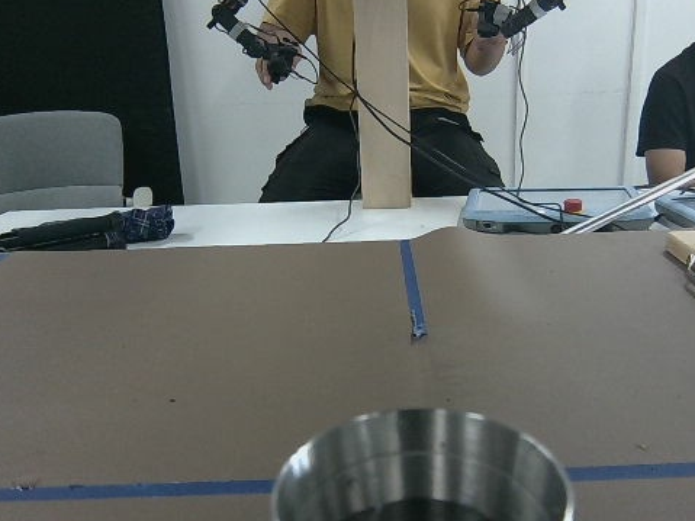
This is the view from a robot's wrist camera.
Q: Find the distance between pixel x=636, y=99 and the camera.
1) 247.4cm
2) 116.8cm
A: 1)
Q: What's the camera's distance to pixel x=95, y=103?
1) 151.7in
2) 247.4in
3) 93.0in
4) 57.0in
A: 3)
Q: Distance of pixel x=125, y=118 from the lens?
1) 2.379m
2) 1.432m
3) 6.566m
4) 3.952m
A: 1)
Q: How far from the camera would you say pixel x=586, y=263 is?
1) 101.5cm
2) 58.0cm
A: 2)
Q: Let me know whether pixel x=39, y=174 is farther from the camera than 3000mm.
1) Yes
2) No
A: 2)
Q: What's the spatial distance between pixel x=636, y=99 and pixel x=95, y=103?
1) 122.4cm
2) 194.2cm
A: 2)
